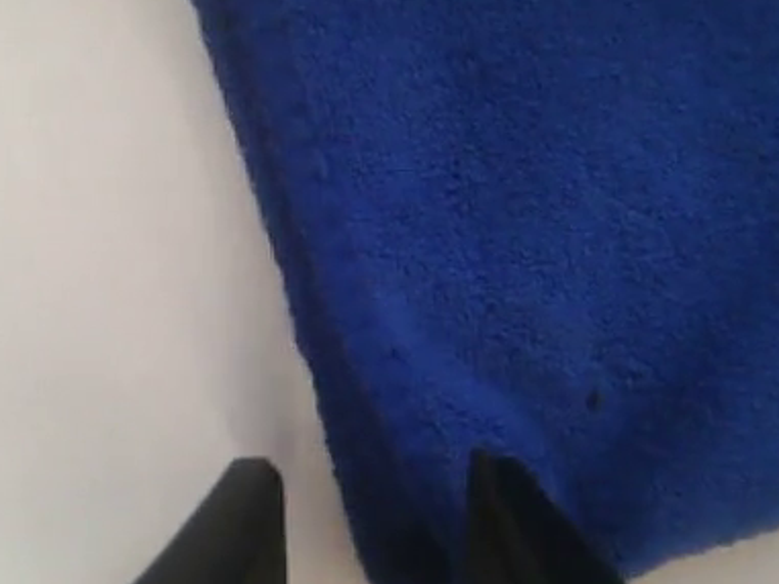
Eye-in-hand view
depth at the blue cloth at (624, 113):
13.3 cm.
side shift to align with the blue cloth at (624, 113):
3.3 cm to the right.
